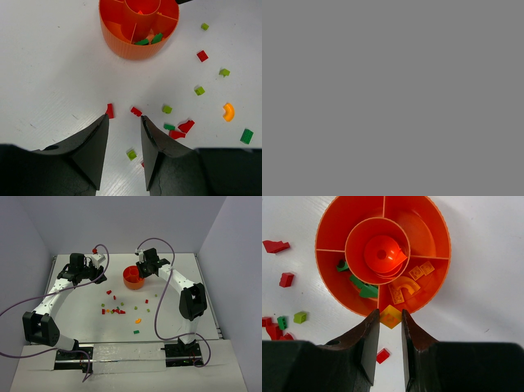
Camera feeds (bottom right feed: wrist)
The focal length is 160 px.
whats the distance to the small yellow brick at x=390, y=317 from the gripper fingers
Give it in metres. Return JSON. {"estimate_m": 0.005}
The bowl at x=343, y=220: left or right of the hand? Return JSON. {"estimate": "left"}
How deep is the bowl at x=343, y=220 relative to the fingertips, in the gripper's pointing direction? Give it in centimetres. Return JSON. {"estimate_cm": 11.5}
